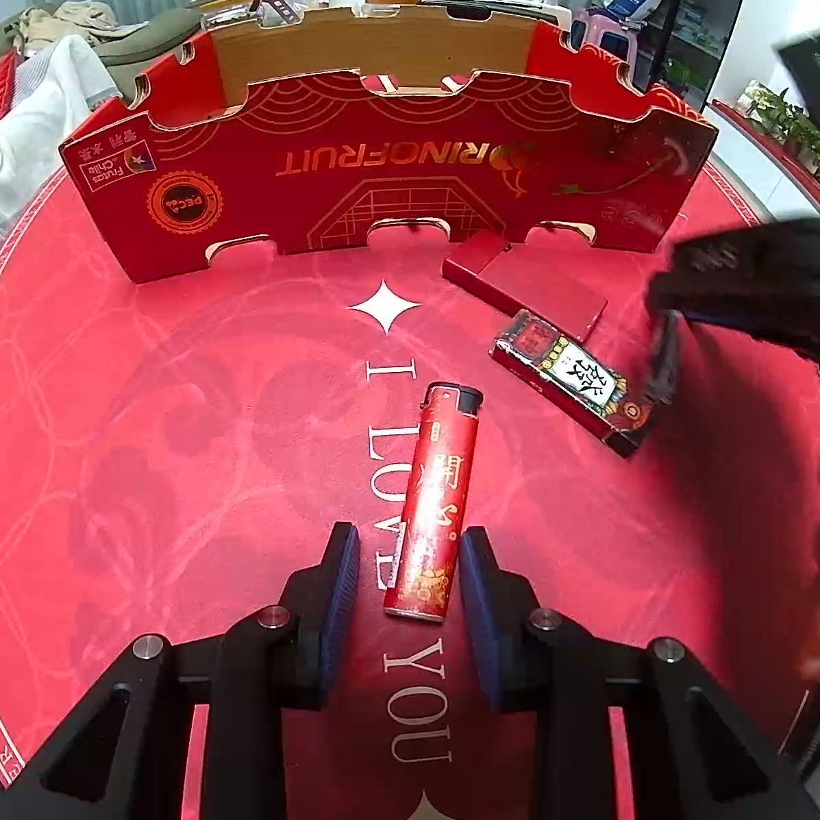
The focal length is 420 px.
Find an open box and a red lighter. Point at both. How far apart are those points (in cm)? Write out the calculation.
Open box: pixel (390, 166), depth: about 14.1 cm
Red lighter: pixel (434, 508), depth: about 12.4 cm
Gap in the image plane: about 12.8 cm
Depth gap = 14.1 - 12.4 = 1.7 cm
Total distance = sqrt(gap in the image plane^2 + depth gap^2) = sqrt(12.8^2 + 1.7^2) = 12.9 cm
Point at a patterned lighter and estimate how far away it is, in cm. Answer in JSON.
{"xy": [575, 378], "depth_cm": 14.1}
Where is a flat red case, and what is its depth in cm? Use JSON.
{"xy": [527, 282], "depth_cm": 16.2}
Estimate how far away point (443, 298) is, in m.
0.168
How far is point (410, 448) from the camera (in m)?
0.140
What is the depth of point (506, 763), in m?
0.097
